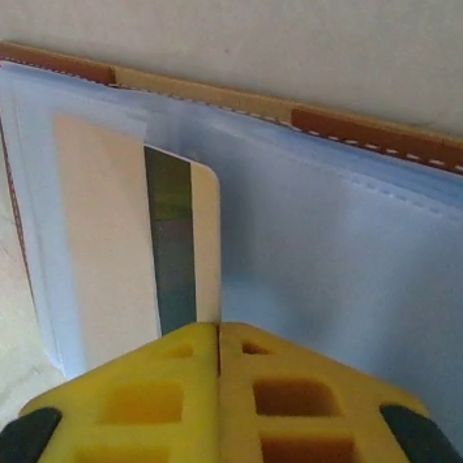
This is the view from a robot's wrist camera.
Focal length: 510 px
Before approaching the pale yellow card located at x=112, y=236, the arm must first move 0.025m left and 0.002m up.
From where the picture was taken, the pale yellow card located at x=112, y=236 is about 0.123m away.
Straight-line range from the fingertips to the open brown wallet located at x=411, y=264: 0.039m.
